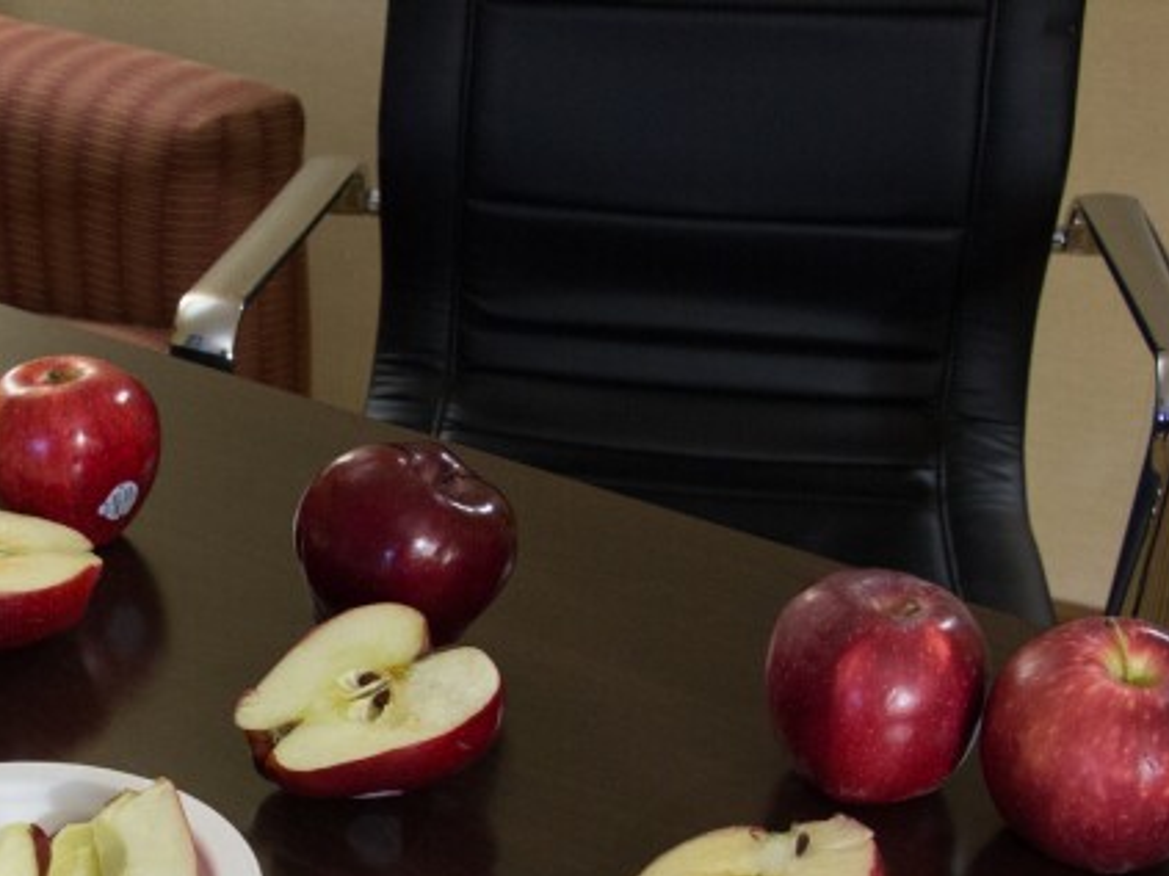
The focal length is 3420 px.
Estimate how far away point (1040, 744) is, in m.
1.003
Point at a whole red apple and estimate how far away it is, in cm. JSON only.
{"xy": [1109, 741], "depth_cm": 98.8}
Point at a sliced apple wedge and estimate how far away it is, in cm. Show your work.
Position in the image: (371, 708)
Edge pixels: (236, 725), (501, 686)
Size in pixels = sqrt((501 - 236)^2 + (725 - 686)^2) = 268 px
True size ≈ 8.3 cm
Distance from the camera = focal length * true size / size in pixels = 3420 * 8.3 / 268 = 105.9 cm
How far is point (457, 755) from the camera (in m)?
1.056
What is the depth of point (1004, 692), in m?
1.023
